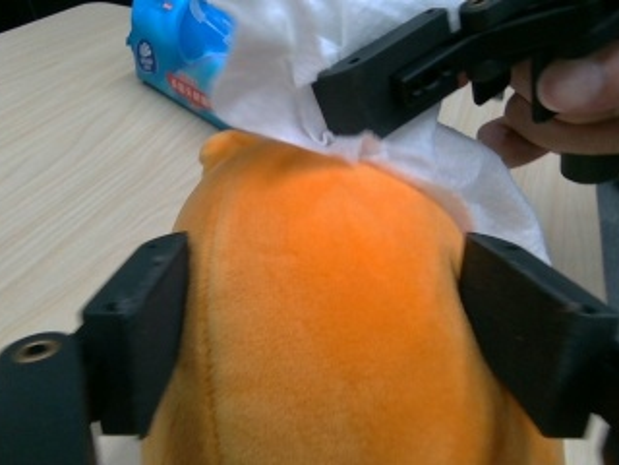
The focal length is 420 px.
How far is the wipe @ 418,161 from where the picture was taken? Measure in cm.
11.9 centimetres
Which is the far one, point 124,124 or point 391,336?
Point 124,124
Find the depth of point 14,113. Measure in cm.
32.7 centimetres
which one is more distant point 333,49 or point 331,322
Point 333,49
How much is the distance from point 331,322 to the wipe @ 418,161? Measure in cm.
6.0 centimetres
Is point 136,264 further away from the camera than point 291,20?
No
